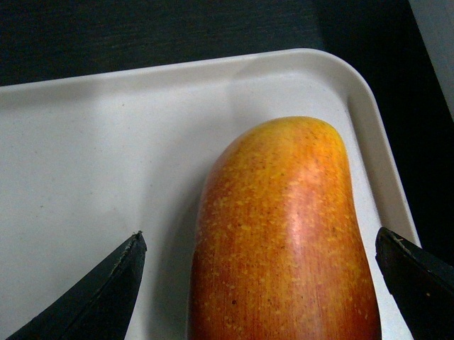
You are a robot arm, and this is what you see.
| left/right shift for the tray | 7 centimetres to the left. |
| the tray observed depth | 13 centimetres. |
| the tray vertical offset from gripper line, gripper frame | 1 centimetre up. |
